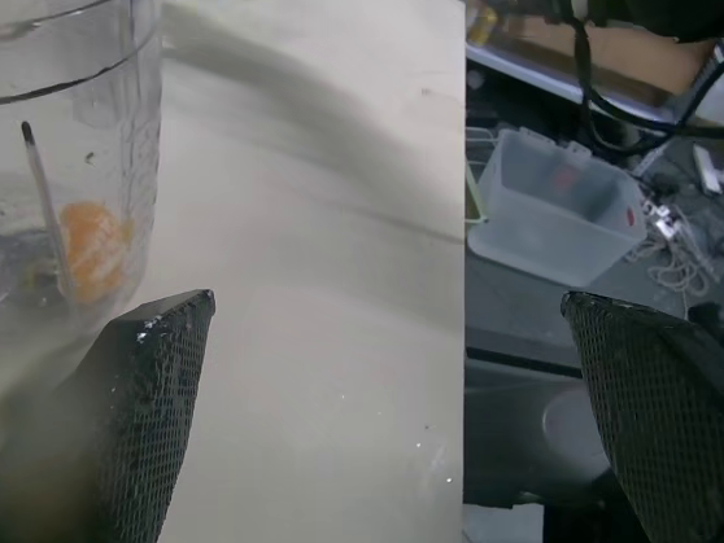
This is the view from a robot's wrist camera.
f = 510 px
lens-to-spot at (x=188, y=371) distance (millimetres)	83
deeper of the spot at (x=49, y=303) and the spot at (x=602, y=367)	spot at (x=49, y=303)
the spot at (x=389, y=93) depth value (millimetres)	462
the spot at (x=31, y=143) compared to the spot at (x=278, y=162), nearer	spot at (x=31, y=143)
